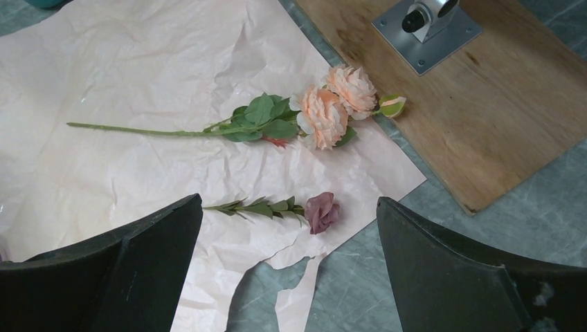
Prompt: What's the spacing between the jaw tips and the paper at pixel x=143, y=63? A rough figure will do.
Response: Approximately 41 cm

